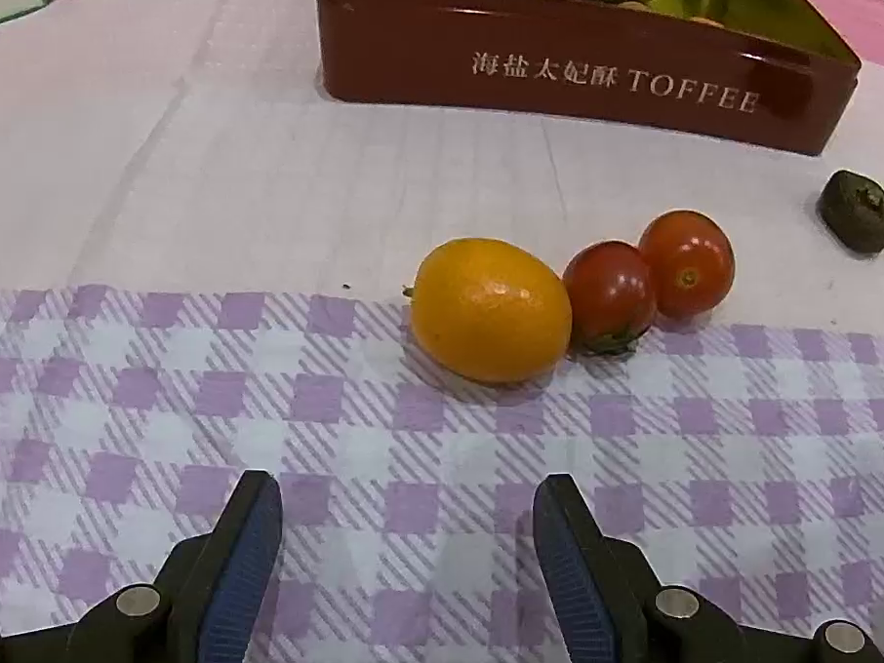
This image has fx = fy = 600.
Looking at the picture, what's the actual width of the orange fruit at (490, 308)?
3.9 centimetres

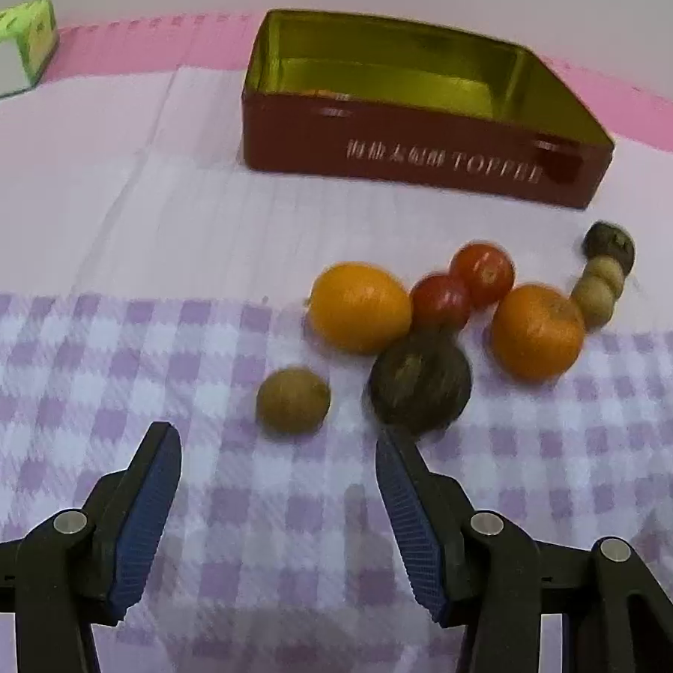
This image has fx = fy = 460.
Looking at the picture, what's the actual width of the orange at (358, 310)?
3.9 centimetres

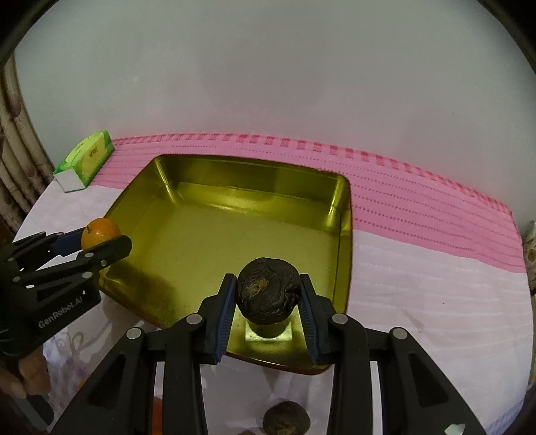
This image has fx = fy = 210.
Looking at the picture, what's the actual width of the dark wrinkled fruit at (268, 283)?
3.1 centimetres

